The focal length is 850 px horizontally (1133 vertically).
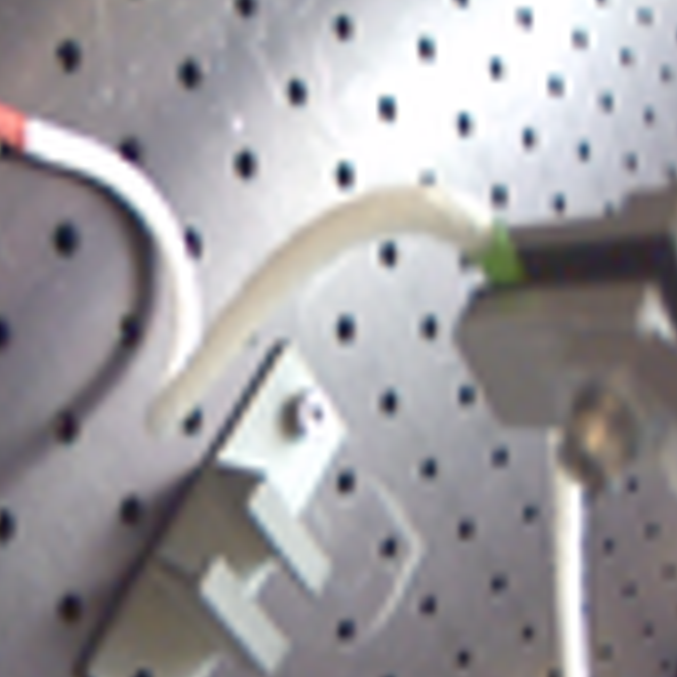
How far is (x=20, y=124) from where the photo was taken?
187 mm

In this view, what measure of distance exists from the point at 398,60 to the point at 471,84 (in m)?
0.034

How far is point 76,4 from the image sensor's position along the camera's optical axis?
200 mm

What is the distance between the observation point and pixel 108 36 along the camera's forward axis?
20.6 centimetres

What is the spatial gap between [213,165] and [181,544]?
7.6 centimetres

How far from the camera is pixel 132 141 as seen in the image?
0.213 meters

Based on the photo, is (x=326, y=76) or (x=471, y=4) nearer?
(x=326, y=76)

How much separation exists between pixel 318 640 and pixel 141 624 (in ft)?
0.201

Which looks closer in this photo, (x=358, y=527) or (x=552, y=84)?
(x=358, y=527)

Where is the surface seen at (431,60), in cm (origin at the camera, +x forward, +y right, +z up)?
(27.7, 3.1, 7.0)

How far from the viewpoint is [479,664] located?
0.970 ft

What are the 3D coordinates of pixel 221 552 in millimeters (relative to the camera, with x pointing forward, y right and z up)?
(220, -31, -43)

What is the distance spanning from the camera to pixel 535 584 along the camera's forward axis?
12.36 inches

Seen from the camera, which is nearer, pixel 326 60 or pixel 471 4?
pixel 326 60

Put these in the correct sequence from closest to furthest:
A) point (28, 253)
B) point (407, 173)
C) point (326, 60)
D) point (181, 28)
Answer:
1. point (28, 253)
2. point (181, 28)
3. point (326, 60)
4. point (407, 173)

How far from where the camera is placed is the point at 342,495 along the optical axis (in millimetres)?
256

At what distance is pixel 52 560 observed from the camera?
0.200 metres

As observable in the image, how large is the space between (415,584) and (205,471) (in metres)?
0.088

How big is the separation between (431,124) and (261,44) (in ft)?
0.220

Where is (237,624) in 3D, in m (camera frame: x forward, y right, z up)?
(0.199, -0.024, -0.052)

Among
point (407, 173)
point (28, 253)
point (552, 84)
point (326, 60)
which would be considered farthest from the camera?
point (552, 84)

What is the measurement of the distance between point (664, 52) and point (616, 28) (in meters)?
0.041

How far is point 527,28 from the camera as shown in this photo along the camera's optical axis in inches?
12.21
